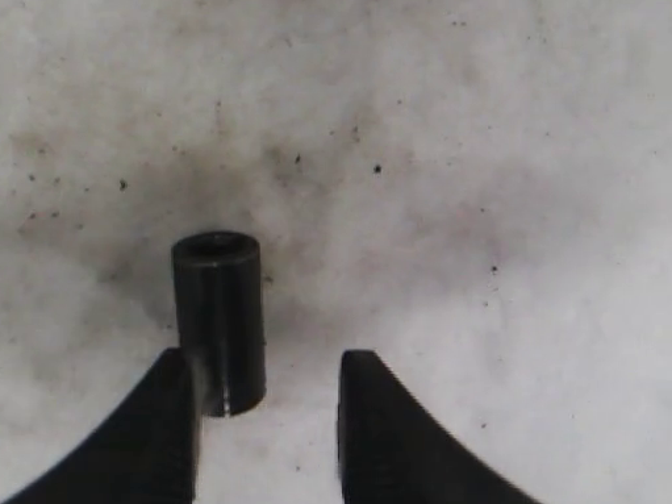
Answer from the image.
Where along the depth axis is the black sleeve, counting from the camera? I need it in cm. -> 13 cm
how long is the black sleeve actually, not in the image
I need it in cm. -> 4 cm
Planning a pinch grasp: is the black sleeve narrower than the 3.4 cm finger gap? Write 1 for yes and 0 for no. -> 1
